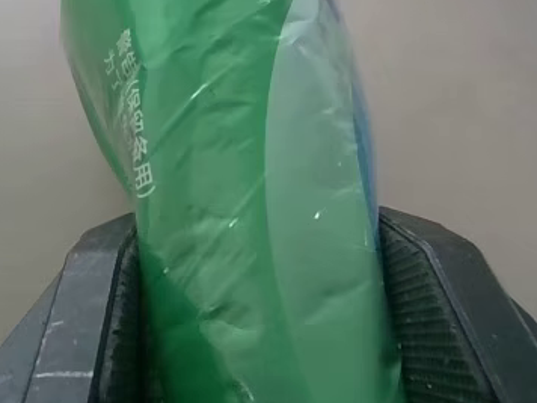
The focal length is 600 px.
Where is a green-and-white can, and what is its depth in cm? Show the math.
Location: (205, 41)
Endpoints: (138, 235), (373, 200)
Span in the image = √((373 − 138)² + (235 − 200)²) = 238 px
Physical span ≈ 3.2 cm
Distance = focal length × physical span / span in the image = 600 × 3.2 / 238 = 8.1 cm
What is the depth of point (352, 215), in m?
0.078
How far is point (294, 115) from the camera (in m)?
0.081
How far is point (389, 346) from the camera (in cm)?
7.5
